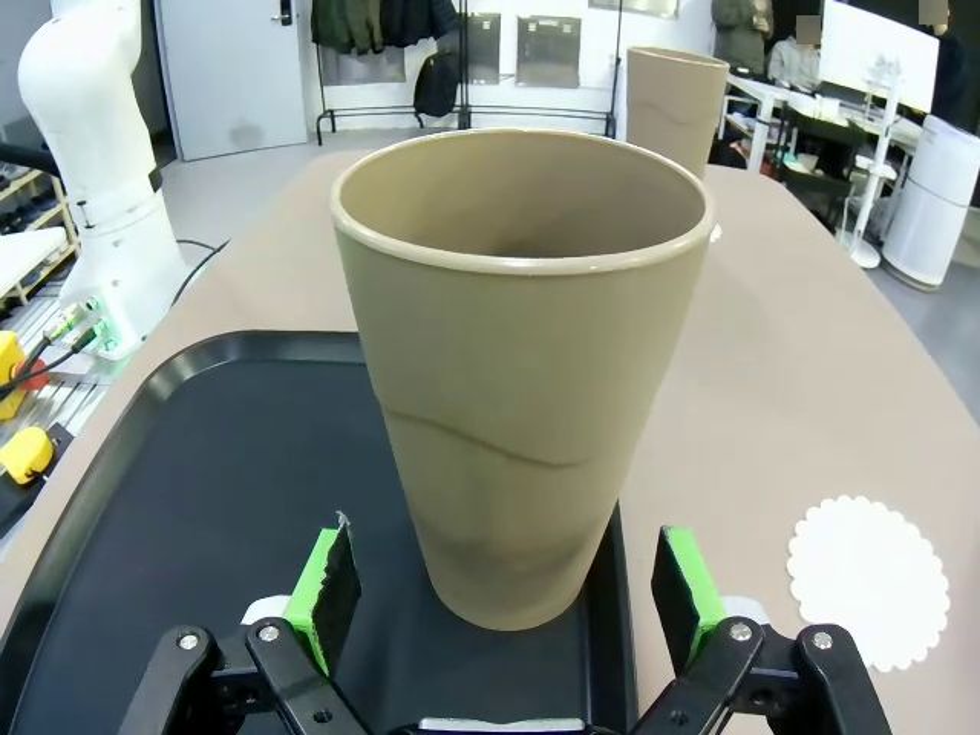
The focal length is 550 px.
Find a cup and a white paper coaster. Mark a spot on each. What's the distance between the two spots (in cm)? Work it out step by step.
Cup: at (522, 264), depth ≈ 8.6 cm
White paper coaster: at (865, 573), depth ≈ 20.9 cm
Difference in the image plane ≈ 20.2 cm
Depth difference = 20.9 − 8.6 = 12.3 cm
Straight-line distance = √(difference in the image plane² + depth difference²) = √(20.2² + 12.3²) = 23.7 cm
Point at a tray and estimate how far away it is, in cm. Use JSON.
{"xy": [253, 437], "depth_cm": 27.2}
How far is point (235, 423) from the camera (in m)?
0.279
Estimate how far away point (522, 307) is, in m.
0.089
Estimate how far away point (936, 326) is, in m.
1.928
